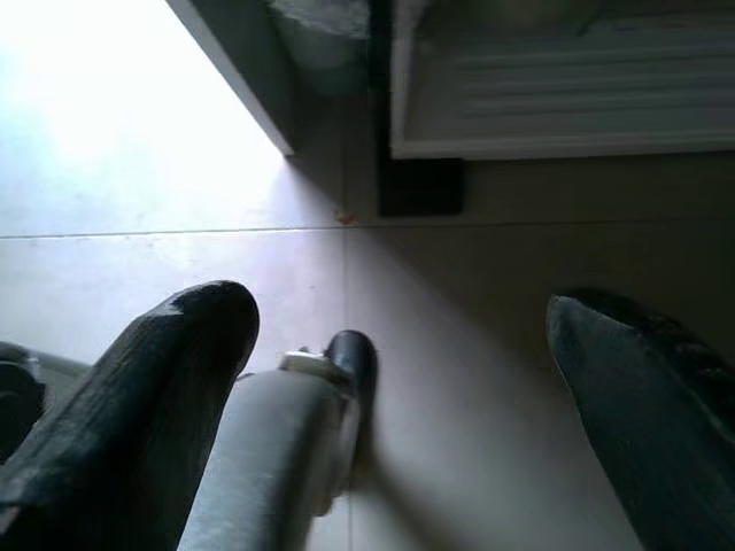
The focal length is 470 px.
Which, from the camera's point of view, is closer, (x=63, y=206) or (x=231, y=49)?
(x=231, y=49)

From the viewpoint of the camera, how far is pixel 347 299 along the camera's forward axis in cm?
63.2

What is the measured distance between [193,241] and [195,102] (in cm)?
20.1

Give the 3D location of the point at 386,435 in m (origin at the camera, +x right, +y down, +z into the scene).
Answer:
(0.024, 0.218, 0.609)

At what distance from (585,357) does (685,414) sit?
0.03 m

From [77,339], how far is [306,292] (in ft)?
1.12

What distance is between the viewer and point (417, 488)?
1.968ft

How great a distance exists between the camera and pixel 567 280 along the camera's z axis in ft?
2.01

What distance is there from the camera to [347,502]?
0.61 meters

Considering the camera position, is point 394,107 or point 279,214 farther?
point 279,214

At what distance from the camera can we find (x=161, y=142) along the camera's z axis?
668 millimetres

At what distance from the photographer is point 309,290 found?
639mm

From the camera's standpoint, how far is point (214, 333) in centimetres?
7.9

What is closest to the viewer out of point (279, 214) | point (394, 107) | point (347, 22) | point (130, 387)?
point (130, 387)

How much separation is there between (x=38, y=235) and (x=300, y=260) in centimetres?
39.3

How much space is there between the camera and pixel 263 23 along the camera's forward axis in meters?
0.50

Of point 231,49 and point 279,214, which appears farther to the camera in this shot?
point 279,214

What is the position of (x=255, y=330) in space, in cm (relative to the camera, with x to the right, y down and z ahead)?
(-2.6, 1.4, 10.7)

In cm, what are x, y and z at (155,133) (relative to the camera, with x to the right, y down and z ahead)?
(-30.8, -19.7, 67.0)

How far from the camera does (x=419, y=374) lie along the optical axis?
0.61 meters

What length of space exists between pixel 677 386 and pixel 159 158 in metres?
0.72

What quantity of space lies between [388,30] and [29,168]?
0.61 m

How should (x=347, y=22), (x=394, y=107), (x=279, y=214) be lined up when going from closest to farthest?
(x=347, y=22) → (x=394, y=107) → (x=279, y=214)
